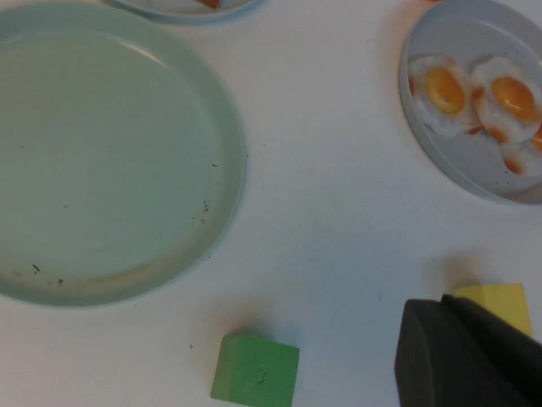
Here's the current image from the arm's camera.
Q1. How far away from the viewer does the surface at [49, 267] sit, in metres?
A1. 0.27 m from the camera.

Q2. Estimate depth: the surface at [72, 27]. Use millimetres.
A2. 311 mm or so.

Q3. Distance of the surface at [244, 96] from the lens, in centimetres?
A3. Somewhere near 37 cm.

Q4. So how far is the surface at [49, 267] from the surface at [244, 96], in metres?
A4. They're about 0.18 m apart.

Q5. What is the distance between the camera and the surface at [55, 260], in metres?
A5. I'd estimate 0.27 m.

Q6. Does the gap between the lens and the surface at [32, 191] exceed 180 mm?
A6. Yes.

